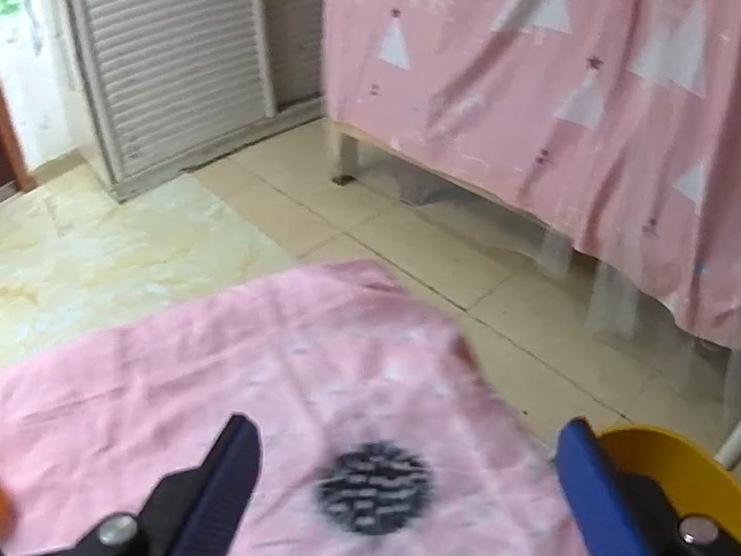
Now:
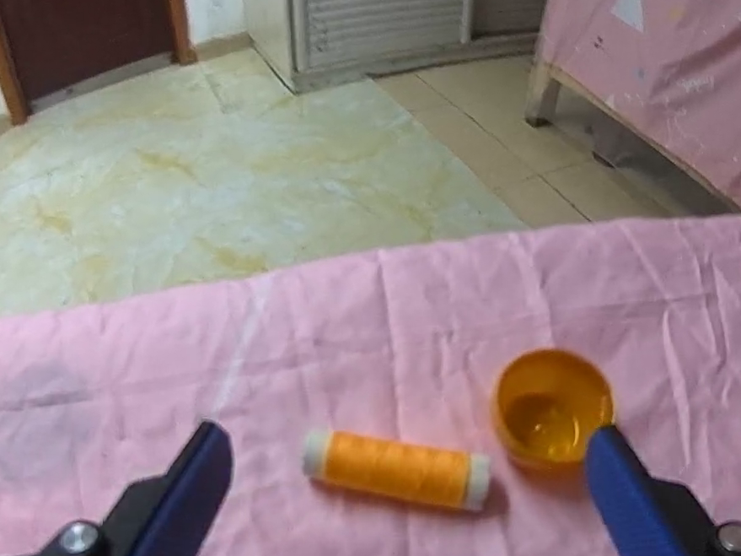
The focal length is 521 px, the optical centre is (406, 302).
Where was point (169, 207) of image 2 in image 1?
[19, 337]
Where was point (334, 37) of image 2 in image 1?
[144, 141]
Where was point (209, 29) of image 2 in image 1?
[41, 153]
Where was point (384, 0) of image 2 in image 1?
[184, 95]
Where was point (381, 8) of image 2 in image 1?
[182, 103]
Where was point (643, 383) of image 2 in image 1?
[40, 468]
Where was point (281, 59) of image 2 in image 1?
[102, 172]
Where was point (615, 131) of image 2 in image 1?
[415, 169]
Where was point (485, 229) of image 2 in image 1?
hidden
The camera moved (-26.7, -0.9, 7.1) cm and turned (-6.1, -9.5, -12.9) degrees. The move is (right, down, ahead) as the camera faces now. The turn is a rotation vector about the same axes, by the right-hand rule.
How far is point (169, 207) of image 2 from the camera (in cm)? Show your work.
Same point in image 1: (19, 337)
Lens distortion: too large to triangulate
Estimated depth ≈ 138.8 cm
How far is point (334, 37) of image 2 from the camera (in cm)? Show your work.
Same point in image 1: (144, 141)
Lens distortion: too large to triangulate
Estimated depth ≈ 173.2 cm
